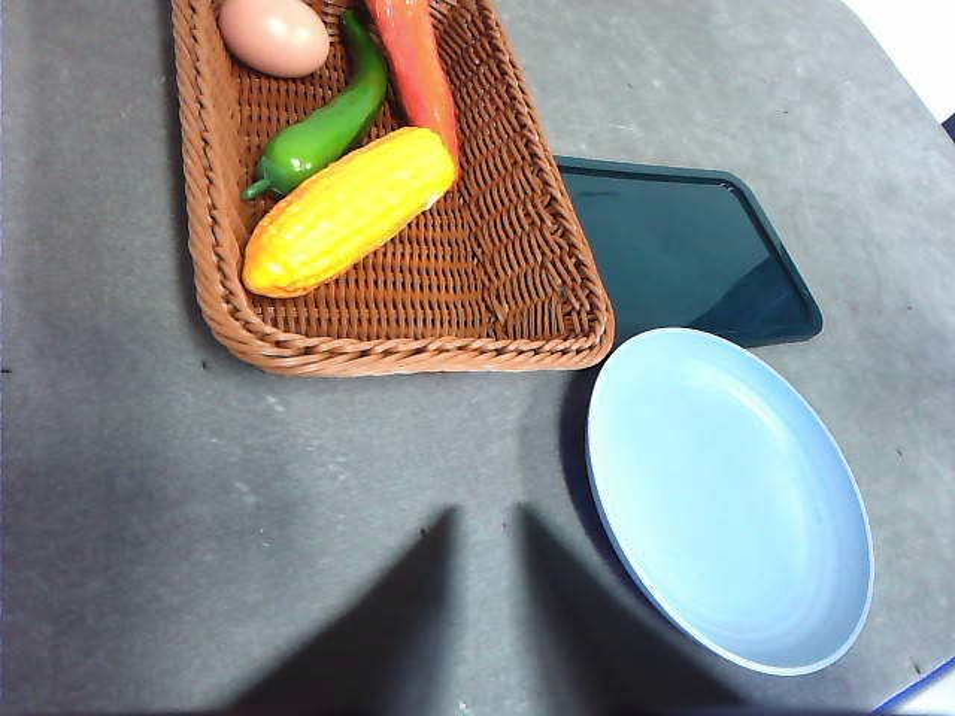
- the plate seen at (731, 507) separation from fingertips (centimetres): 33
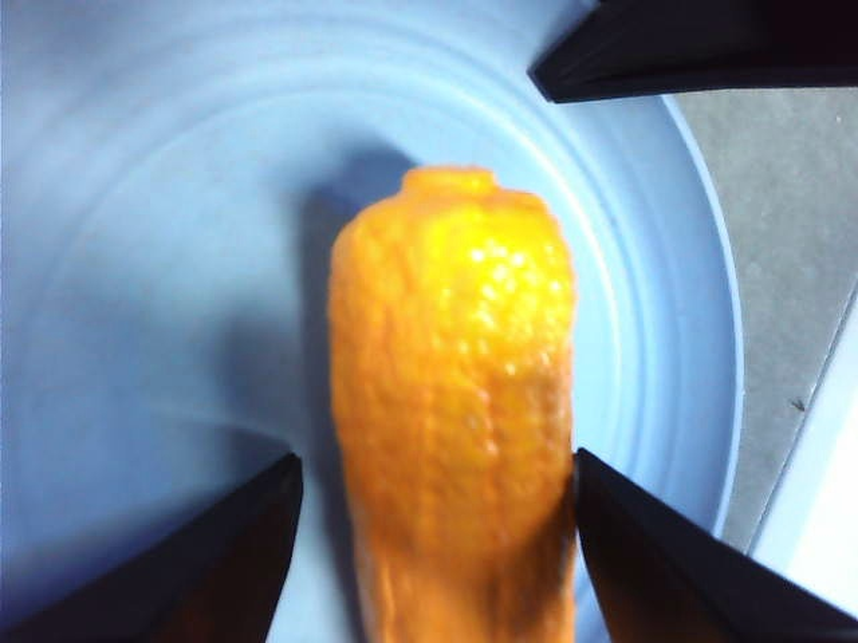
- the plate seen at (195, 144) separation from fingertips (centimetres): 8
